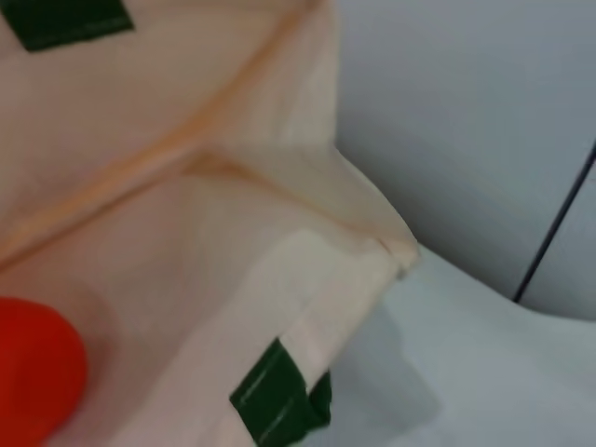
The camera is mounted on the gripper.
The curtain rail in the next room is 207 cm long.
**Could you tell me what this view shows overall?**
A close, slightly blurry view of a creased, pale peach material with dark patches fills much of the left side. Behind it are plain whitish and grey surfaces, with a thin dark line on the right.

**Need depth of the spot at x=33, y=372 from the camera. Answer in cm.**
It's roughly 27.8 cm from the lens.

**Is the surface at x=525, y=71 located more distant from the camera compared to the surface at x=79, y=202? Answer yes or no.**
No.

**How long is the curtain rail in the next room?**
207 cm

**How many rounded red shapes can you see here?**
Just one

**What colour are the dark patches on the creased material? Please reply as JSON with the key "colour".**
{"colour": "dark green"}

